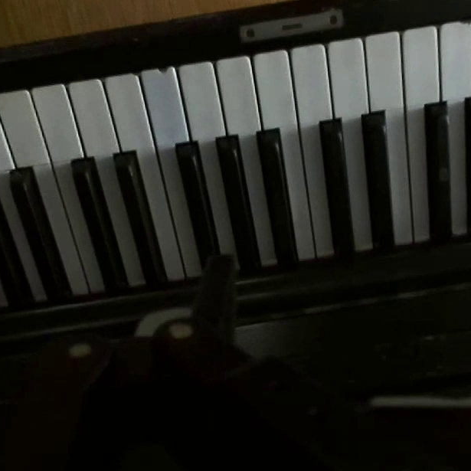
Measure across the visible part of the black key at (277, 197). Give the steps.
True size ≈ 9.8 cm
Opposite edges: (267, 130), (288, 265)
Apparent size = √((288 - 267)² + (265 - 130)²) = 137 px
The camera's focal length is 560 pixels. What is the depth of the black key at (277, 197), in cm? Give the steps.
Depth = focal length × true size / apparent size = 560 × 9.8 / 137 = 40.1 cm
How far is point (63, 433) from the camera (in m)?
0.087
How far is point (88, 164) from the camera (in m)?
0.369
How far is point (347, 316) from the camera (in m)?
0.358
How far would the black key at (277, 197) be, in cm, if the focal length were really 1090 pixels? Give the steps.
Depth = focal length × true size / apparent size = 1090 × 9.8 / 137 = 78.0 cm
